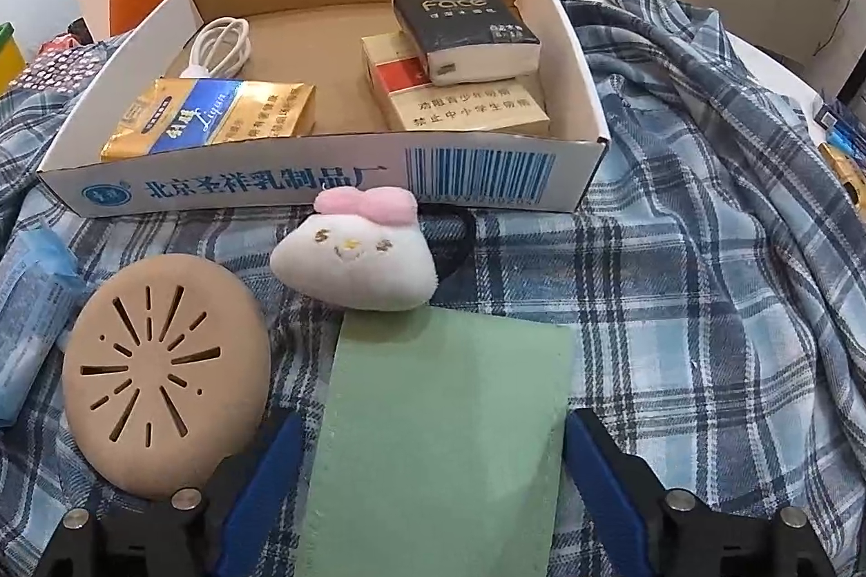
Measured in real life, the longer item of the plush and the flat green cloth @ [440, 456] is the flat green cloth.
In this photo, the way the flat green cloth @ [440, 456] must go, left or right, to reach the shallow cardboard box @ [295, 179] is left.
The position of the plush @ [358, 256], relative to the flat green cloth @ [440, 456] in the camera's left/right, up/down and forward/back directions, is 1 inch left, 2 inches up and 0 inches forward.
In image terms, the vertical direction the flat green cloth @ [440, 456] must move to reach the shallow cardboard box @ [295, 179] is up.
